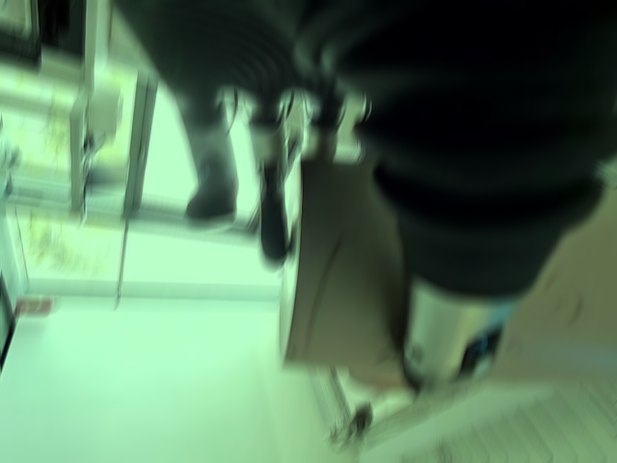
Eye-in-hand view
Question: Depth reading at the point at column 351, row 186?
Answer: about 0.10 meters

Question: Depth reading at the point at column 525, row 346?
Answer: about 0.10 meters

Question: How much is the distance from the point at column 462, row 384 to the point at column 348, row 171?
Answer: about 0.07 meters

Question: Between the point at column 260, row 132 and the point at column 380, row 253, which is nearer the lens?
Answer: the point at column 380, row 253

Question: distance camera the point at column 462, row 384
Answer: about 0.09 meters

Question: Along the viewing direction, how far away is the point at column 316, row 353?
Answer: about 0.10 meters

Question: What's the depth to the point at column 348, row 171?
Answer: about 0.10 meters

